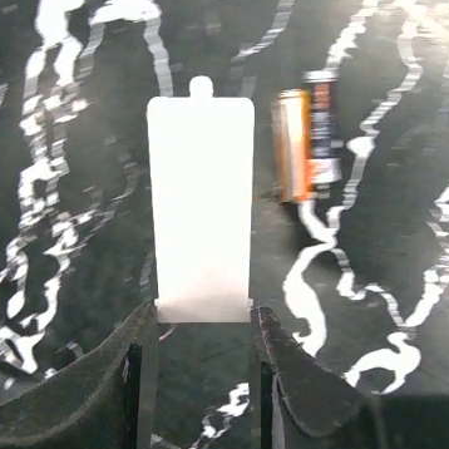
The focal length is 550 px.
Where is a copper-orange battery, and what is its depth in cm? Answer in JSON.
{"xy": [291, 103], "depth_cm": 20.6}
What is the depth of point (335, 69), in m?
0.206
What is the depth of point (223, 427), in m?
0.268
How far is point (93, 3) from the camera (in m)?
0.225
